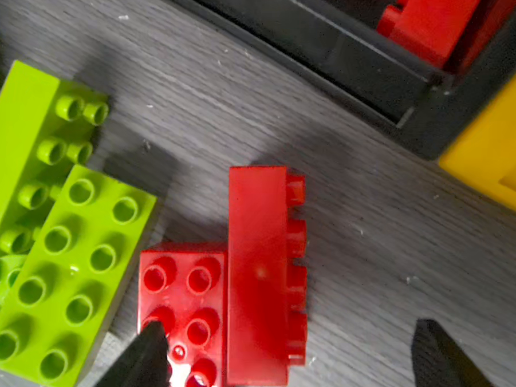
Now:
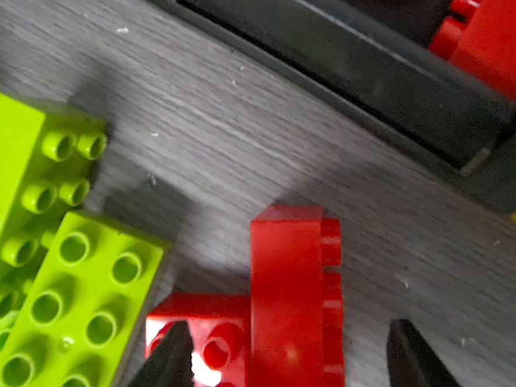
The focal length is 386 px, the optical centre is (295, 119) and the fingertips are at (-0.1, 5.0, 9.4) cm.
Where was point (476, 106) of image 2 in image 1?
[404, 70]
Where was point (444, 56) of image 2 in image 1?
[385, 34]
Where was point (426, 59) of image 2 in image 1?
[368, 33]
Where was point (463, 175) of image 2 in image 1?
[399, 128]
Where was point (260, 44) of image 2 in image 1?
[240, 23]
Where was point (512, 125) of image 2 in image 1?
[429, 83]
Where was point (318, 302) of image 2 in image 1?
[284, 232]
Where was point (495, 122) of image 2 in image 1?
[418, 83]
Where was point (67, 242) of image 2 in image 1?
[75, 187]
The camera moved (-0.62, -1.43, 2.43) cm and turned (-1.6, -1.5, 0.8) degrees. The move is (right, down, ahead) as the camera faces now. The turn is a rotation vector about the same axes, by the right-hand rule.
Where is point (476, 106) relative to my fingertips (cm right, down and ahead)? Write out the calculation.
Same point in image 1: (404, 70)
Lens distortion: small
With the camera's turn undone = (404, 70) rotated by (1.6, 1.5, -0.8) degrees = (415, 57)
Parallax in x = 415 - 476 = -61 px
Pixels from centre = 415 - 295 = 120 px
Depth = (focal length * move right - pixels from centre * move ahead) / parallax = (386 * (-0.62) - 120 * 2.43) / (-61) = (-239.32 - 291.6) / (-61) = -530.92 / (-61) = 8.7 cm
Right of the camera = (x - centre x) * depth / focal length = (476 - 295) * 8.7 / 386 = 4.1 cm
Down from the camera = (y - centre y) * depth / focal length = (106 - 119) * 8.7 / 386 = -0.3 cm
Offset = (right, down, depth) - fingertips = (4.1, -0.3, 8.7) - (-0.1, 5.0, 9.4) = (4.2, -5.3, -0.7) cm
If I closed now, would that point be between the fingertips? no
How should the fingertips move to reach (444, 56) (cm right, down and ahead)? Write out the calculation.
Same point in image 1: (385, 34)
Lens distortion: small
With the camera's turn undone = (385, 34) rotated by (1.6, 1.5, -0.8) degrees = (395, 21)
Parallax in x = 395 - 444 = -49 px
Pixels from centre = 395 - 295 = 100 px
Depth = (focal length * move right - pixels from centre * move ahead) / parallax = (386 * (-0.62) - 100 * 2.43) / (-49) = (-239.32 - 243) / (-49) = -482.32 / (-49) = 9.8 cm
Right of the camera = (x - centre x) * depth / focal length = (444 - 295) * 9.8 / 386 = 3.8 cm
Down from the camera = (y - centre y) * depth / focal length = (56 - 119) * 9.8 / 386 = -1.6 cm
Offset = (right, down, depth) - fingertips = (3.8, -1.6, 9.8) - (-0.1, 5.0, 9.4) = (3.9, -6.6, 0.4) cm
If I closed now, would that point be between the fingertips? no
